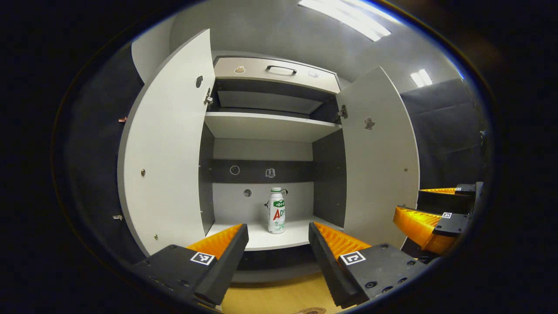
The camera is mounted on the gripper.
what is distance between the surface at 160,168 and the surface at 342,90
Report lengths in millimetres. The distance is about 613 mm.
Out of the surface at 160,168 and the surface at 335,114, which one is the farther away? The farther one is the surface at 335,114.
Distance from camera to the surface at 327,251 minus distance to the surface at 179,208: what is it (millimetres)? Roughly -124 mm.
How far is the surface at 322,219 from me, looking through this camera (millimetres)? The surface at 322,219 sits about 578 mm away.
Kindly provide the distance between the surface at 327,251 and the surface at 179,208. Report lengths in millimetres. Roughly 265 mm in a straight line.
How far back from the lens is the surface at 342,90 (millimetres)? The surface at 342,90 sits about 447 mm away.
